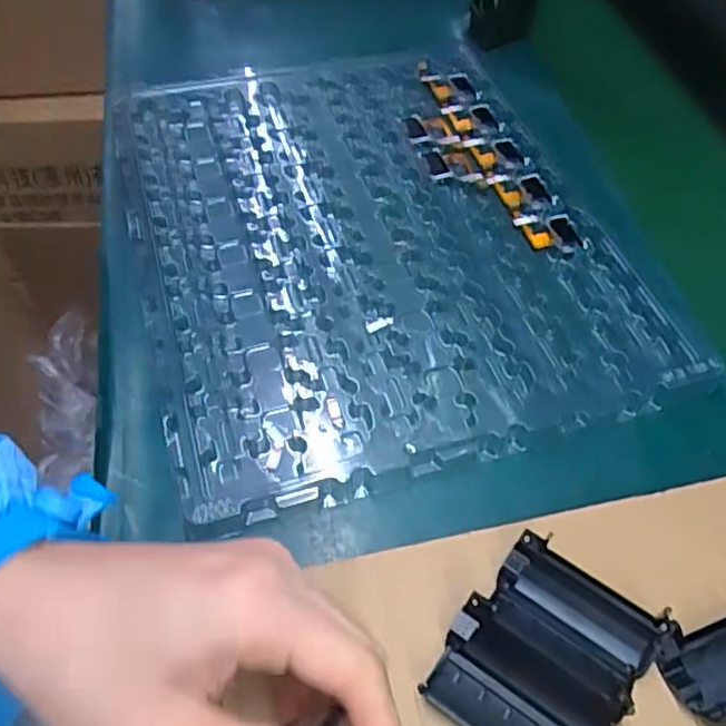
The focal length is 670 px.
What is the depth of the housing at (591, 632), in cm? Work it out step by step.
Opposite edges: (500, 568), (651, 665)
Actual size ~ 7.7 cm
Size in the image = sqrt((651 - 500)**2 + (665 - 568)**2) = 179 px
Distance = focal length * actual size / size in the image = 670 * 7.7 / 179 = 28.8 cm
